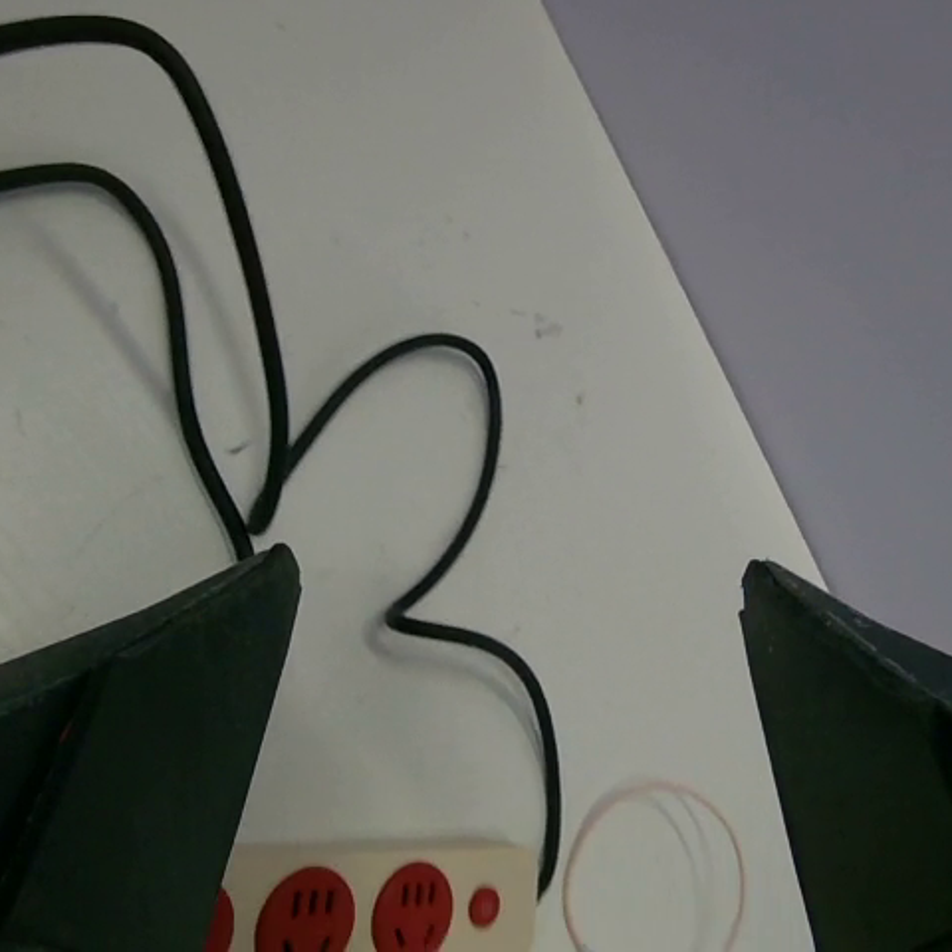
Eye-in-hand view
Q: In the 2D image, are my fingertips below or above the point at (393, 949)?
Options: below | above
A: above
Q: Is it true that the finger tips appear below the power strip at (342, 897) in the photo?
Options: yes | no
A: no
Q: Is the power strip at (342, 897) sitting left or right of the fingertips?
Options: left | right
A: left
